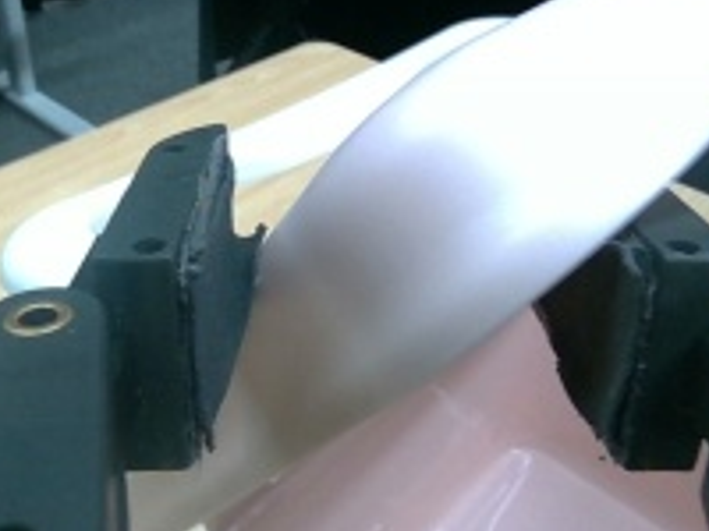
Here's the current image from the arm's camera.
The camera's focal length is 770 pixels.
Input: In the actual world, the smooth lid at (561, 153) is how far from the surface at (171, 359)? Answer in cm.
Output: Approximately 4.7 centimetres.
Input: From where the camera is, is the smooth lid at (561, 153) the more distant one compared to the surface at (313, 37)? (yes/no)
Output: no
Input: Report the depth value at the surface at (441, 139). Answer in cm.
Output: The camera is 8.5 centimetres from the surface at (441, 139).
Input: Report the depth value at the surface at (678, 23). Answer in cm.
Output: I'd estimate 9.0 centimetres.
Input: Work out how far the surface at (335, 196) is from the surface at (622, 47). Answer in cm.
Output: Close to 3.7 centimetres.
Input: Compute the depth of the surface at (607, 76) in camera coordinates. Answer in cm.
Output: About 8.5 centimetres.
